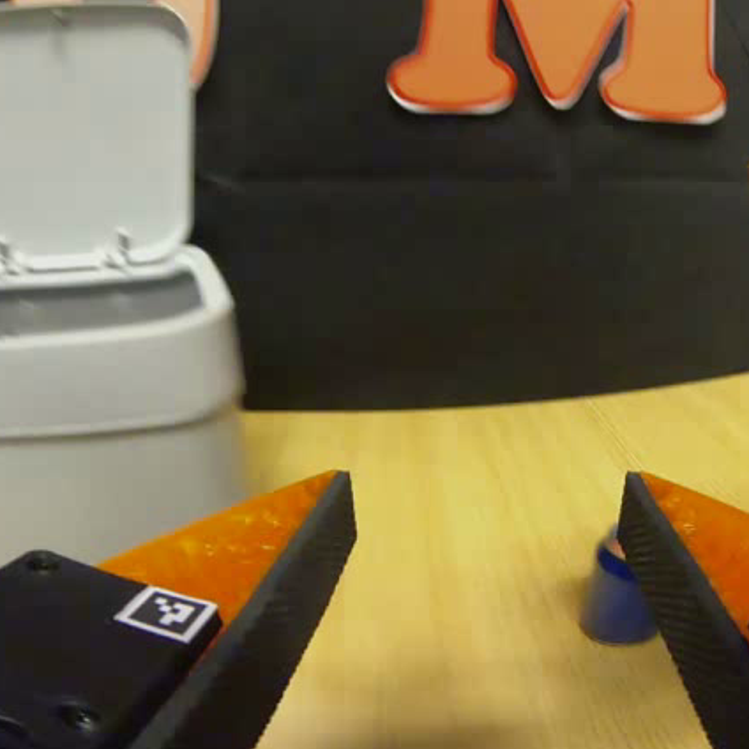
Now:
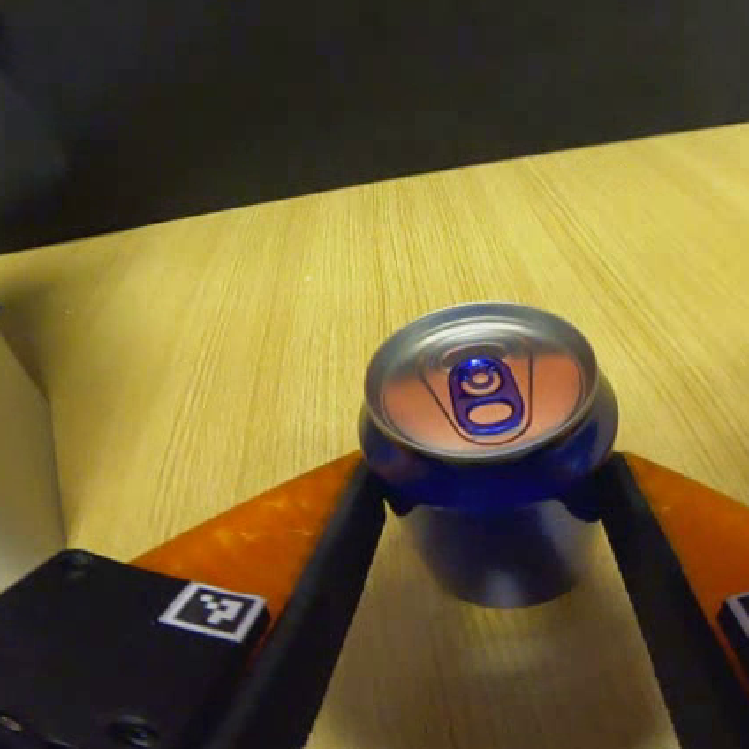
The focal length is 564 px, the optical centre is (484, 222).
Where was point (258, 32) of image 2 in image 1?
[425, 296]
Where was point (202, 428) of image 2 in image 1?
[384, 572]
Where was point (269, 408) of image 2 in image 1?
[433, 562]
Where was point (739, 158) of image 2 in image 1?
[744, 401]
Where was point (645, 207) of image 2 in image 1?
[676, 440]
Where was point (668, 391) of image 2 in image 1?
hidden
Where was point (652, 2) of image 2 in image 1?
[697, 290]
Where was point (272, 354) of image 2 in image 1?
[427, 527]
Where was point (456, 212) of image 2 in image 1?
[542, 436]
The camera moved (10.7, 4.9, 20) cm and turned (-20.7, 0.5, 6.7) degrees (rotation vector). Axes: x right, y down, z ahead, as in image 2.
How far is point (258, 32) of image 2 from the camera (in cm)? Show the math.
Match in image 1: (425, 296)
Lens distortion: too large to triangulate
Depth ≈ 39.6 cm
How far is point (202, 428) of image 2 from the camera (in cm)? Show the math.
Match in image 1: (384, 572)
Lens distortion: too large to triangulate
Depth ≈ 27.7 cm
